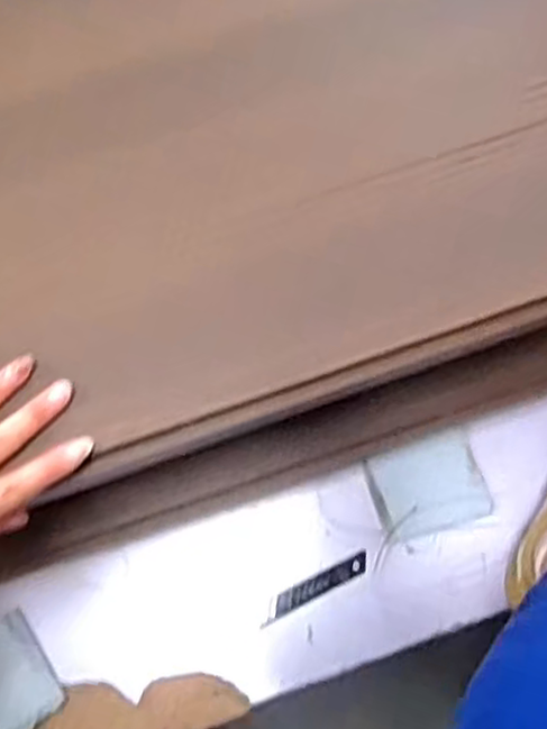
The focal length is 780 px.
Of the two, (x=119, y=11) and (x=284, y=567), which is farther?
(x=284, y=567)

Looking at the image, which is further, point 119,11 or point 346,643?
point 346,643

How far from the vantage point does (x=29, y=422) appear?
43.5 cm

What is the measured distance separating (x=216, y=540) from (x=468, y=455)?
0.740 ft

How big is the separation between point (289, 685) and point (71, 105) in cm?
47.2

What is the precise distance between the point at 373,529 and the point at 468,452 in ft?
0.343

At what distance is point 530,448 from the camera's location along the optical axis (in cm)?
67.1

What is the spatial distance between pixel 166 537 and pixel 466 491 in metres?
0.254

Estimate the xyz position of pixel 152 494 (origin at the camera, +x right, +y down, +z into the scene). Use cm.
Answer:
(-9.0, 9.6, 58.9)

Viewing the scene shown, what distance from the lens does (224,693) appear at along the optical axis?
644 mm

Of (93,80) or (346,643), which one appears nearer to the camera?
(93,80)

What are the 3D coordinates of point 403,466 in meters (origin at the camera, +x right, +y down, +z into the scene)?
(0.110, 0.085, 0.667)

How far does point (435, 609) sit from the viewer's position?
64.7 centimetres

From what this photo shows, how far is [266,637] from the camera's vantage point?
65.0cm

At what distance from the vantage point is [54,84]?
1.690 feet

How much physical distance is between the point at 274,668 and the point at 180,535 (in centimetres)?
13.0

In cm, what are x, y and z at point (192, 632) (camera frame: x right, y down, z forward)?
(-6.6, 21.7, 65.5)

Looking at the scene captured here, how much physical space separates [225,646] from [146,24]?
0.483 meters

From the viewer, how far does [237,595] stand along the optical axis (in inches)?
25.98

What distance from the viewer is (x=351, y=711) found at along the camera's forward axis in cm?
82.9

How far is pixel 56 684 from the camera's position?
2.114ft
